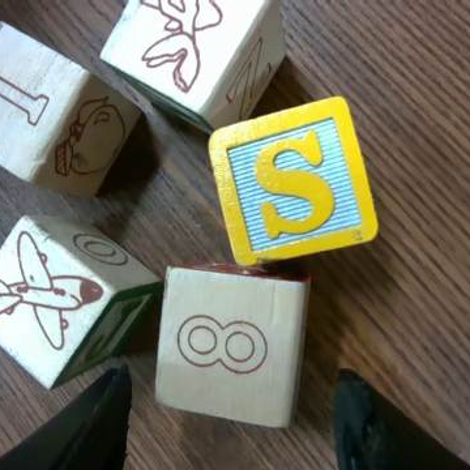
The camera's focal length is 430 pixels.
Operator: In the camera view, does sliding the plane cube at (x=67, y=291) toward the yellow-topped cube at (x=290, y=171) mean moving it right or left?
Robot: Right
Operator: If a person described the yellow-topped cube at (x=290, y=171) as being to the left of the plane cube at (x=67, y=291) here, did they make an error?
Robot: Yes
